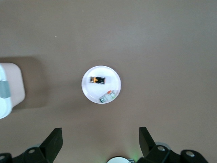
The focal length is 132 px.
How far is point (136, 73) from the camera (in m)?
0.631
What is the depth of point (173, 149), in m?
0.709
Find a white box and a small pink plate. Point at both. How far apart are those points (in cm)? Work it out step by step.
White box: at (10, 88), depth: about 52.3 cm
Small pink plate: at (87, 91), depth: about 64.1 cm
Offset in the image plane: about 29.4 cm
Depth offset = 64.1 - 52.3 = 11.8 cm
Total distance = sqrt(offset in the image plane^2 + depth offset^2) = sqrt(29.4^2 + 11.8^2) = 31.7 cm
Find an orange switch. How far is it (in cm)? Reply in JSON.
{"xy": [96, 80], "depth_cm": 60.1}
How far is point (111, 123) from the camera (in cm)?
68.1
